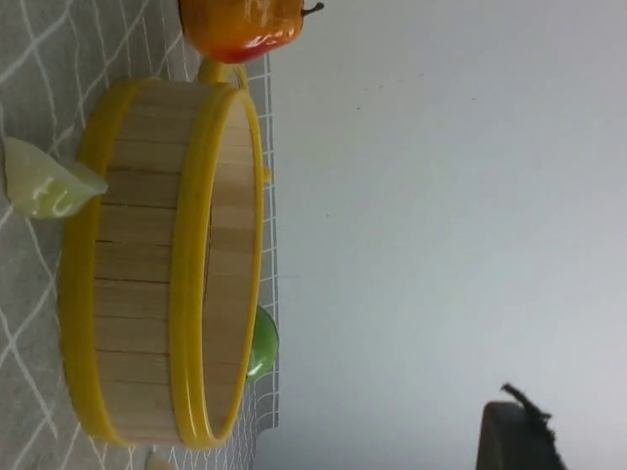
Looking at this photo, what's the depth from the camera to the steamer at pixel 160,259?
Depth: 0.367 metres.
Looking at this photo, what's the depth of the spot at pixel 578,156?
Depth: 0.852 metres.
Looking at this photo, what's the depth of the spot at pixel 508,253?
Depth: 0.922 metres.
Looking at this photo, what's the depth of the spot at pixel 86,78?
Depth: 0.389 metres.
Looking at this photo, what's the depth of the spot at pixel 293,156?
Depth: 0.874 metres.
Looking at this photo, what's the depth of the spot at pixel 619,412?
Depth: 1.037 metres.
